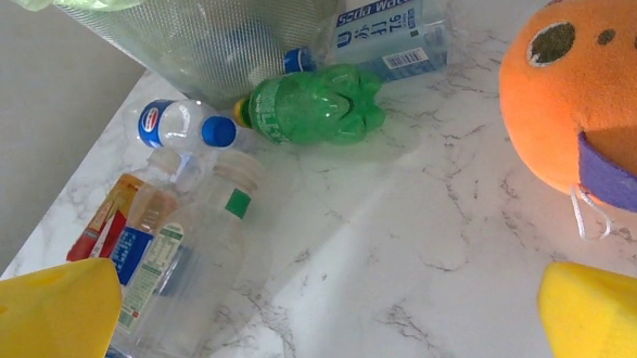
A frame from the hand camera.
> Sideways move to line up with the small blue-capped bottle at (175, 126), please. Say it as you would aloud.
Six inches to the left.
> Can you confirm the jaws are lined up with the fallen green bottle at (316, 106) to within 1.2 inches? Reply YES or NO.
NO.
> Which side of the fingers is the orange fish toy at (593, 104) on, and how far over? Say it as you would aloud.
Four inches to the right.
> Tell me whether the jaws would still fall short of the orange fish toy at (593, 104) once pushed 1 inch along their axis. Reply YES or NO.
YES.
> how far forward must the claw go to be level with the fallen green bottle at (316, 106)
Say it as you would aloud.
Nine inches.
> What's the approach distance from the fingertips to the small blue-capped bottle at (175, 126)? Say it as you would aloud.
Thirteen inches.
